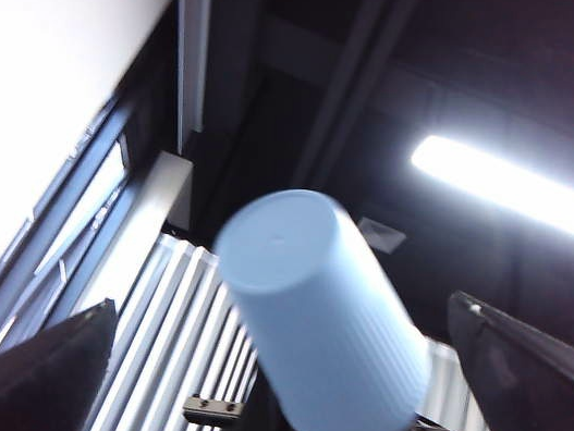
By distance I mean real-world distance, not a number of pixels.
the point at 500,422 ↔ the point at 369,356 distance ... 73 millimetres
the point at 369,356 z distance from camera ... 181 millimetres
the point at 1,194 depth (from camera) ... 1189 millimetres
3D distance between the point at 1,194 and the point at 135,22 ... 695 millimetres
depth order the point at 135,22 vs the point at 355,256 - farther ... the point at 135,22
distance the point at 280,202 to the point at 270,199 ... 7 millimetres
